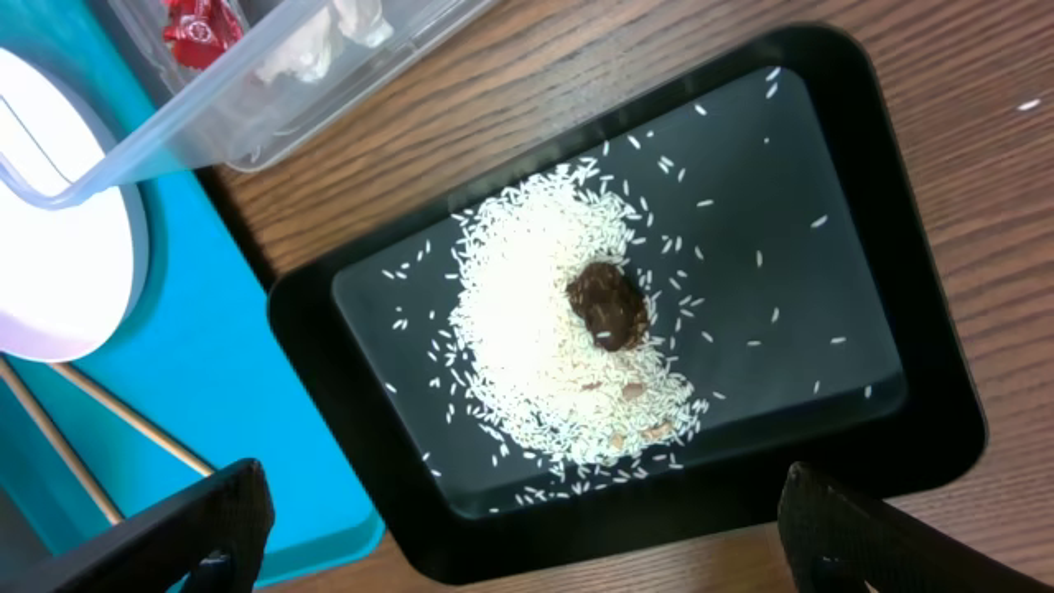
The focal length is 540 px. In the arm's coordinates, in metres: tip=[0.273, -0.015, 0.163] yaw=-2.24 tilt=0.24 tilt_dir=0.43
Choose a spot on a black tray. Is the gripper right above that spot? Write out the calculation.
Black tray: at (788, 155)
Where the gripper would land: (600, 261)
Error right in the image ≈ 0.074 m
Error up in the image ≈ 0.050 m
Image right, in the arm's axes = (cos(yaw), sin(yaw)) = (cos(-2.24), sin(-2.24)) = (-0.620, -0.784)
Image up, in the arm's axes = (-sin(yaw), cos(yaw)) = (0.784, -0.620)
Move = error right · image right + error up · image up = 0.074 · (-0.620, -0.784) + 0.050 · (0.784, -0.620) = (-0.007, -0.089) m
Goal = tip + move = (0.273, -0.015) + (-0.007, -0.089) = (0.266, -0.104) m
Distance to move = √((-0.007)² + (-0.089)²) = 0.089 m
Lined up (within 0.02 m)? 0.089 ≥ 0.02, so no
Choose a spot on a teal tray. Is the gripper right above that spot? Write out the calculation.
Teal tray: at (191, 363)
Where the gripper would land: (600, 261)
Error right in the image ≈ -0.248 m
Error up in the image ≈ -0.083 m
Image right, in the arm's axes = (cos(yaw), sin(yaw)) = (cos(-2.24), sin(-2.24)) = (-0.620, -0.784)
Image up, in the arm's axes = (-sin(yaw), cos(yaw)) = (0.784, -0.620)
Move = error right · image right + error up · image up = -0.248 · (-0.620, -0.784) + (-0.083) · (0.784, -0.620) = (0.089, 0.246) m
Goal = tip + move = (0.273, -0.015) + (0.089, 0.246) = (0.362, 0.231) m
Distance to move = √(0.089² + 0.246²) = 0.262 m
Lined up (within 0.02 m)? 0.262 ≥ 0.02, so no
